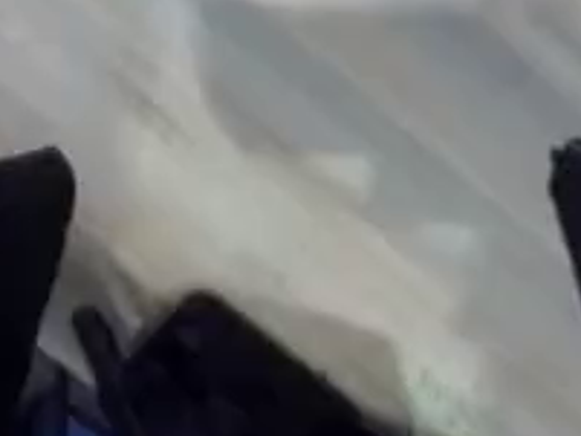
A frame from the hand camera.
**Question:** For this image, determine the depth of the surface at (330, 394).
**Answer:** 15.7 inches

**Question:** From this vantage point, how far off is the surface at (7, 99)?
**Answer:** 14.6 inches

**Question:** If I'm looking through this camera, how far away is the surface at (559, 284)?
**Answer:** 14.4 inches

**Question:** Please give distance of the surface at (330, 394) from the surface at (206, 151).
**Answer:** 4.1 inches

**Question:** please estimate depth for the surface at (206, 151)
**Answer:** 14.4 inches

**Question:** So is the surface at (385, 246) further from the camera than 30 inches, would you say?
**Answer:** no

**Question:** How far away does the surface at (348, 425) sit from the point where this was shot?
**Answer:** 15.7 inches

